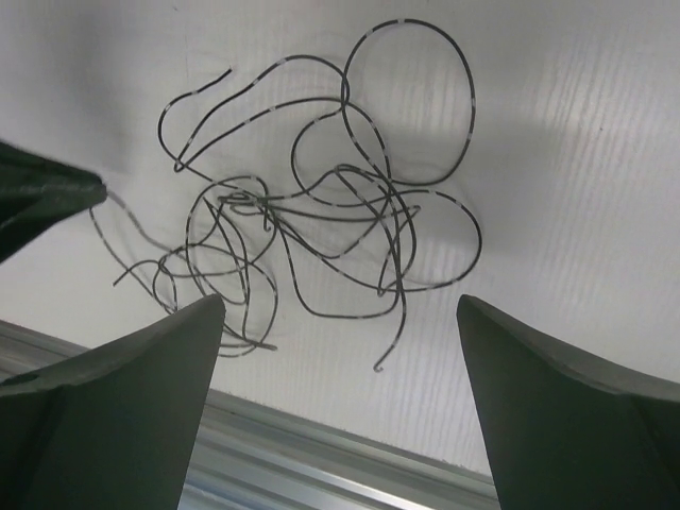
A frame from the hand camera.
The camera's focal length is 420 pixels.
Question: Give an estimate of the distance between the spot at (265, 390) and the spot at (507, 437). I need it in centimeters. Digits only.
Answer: 18.7

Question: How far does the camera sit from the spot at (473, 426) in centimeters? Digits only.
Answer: 22.5

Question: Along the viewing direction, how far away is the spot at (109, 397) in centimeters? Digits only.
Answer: 7.9

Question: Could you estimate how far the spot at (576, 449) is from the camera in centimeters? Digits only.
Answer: 7.5

